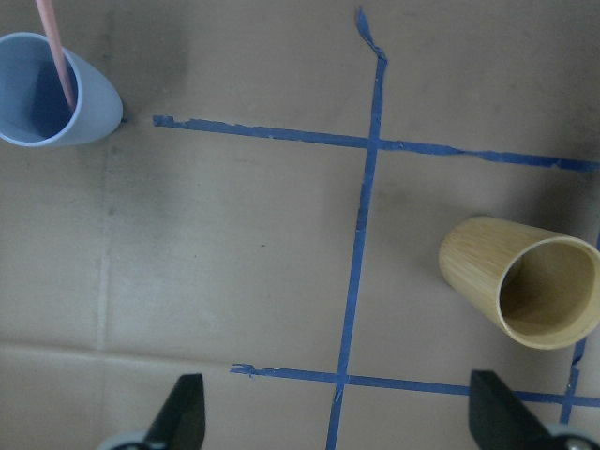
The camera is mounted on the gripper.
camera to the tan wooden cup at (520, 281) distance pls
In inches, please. about 15.9 inches
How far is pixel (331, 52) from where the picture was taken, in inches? about 15.7 inches
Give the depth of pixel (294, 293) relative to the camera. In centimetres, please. about 43.2 centimetres
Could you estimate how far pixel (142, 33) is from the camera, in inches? about 15.7 inches
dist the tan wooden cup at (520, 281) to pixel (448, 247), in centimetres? about 7.4 centimetres
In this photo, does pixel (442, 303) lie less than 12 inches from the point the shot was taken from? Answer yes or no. no
